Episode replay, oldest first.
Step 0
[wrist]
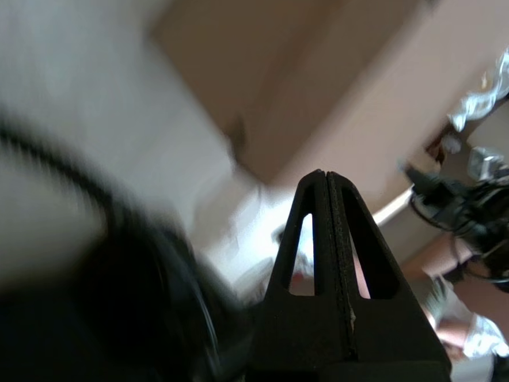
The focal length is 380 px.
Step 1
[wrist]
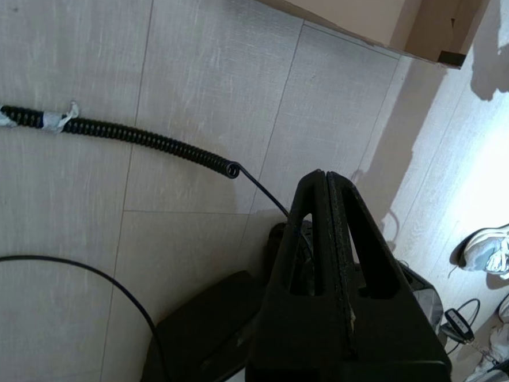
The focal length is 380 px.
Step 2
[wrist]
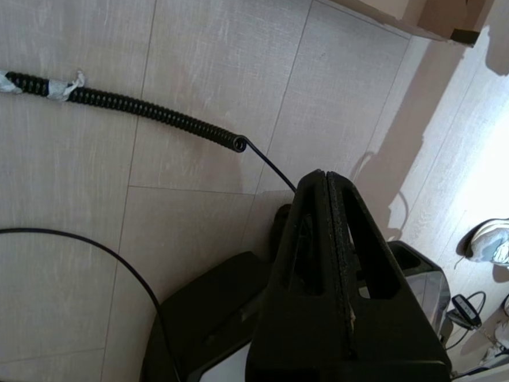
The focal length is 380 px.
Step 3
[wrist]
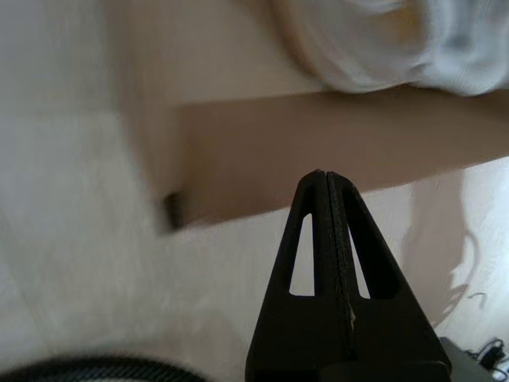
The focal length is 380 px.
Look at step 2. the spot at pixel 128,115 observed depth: 521 millimeters.
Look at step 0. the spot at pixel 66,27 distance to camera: 277 millimeters.
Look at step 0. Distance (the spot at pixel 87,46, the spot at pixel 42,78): 40 millimeters.
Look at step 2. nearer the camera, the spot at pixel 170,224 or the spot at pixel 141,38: The spot at pixel 141,38.
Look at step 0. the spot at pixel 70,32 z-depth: 281 millimeters.
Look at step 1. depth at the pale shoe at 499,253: 932 millimeters.
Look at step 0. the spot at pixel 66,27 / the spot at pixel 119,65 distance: 53 millimeters.
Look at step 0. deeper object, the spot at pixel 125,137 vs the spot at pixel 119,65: The spot at pixel 125,137.
